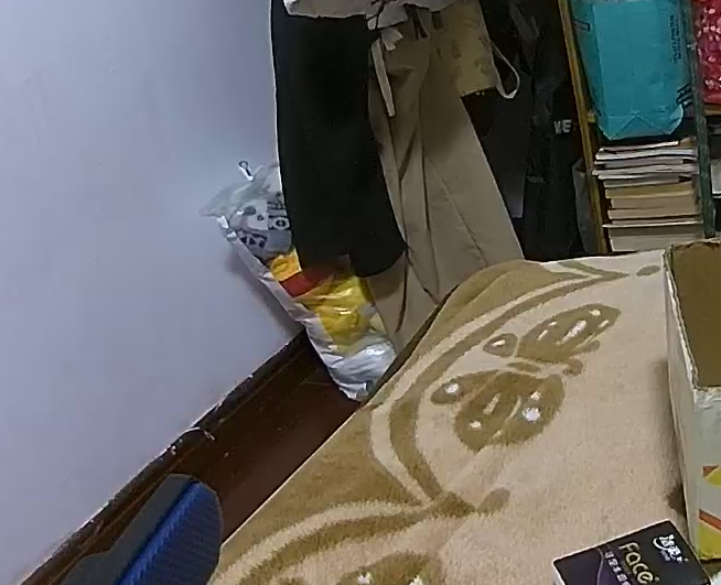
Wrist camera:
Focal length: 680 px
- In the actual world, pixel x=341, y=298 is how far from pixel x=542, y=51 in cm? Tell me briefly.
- About 60.0 cm apart.
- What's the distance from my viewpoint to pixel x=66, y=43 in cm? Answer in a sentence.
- The depth is 99.7 cm.
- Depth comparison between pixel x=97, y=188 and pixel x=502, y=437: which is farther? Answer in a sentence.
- Pixel x=97, y=188 is further.
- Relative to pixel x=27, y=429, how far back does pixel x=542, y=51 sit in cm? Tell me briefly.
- Something like 21.3 cm.
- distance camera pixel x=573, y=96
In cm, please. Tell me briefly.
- 116.6 cm, roughly.
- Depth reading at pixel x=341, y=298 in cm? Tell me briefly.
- Somewhere near 122.6 cm.
